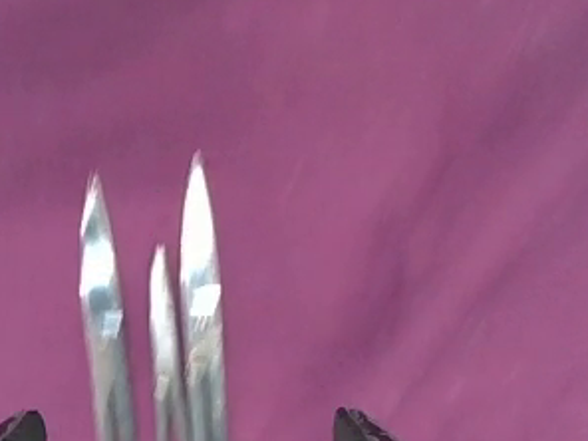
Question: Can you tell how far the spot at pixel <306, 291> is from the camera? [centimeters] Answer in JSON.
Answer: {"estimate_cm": 23.4}

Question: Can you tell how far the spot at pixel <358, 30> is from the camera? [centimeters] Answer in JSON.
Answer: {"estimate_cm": 20.5}

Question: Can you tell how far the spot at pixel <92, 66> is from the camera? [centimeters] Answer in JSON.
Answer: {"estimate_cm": 19.8}

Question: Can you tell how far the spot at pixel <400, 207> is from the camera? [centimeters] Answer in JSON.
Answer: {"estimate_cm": 22.7}

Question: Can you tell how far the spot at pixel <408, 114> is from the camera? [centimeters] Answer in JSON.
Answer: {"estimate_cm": 21.6}

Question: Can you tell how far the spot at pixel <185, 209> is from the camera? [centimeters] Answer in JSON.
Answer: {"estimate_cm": 21.8}

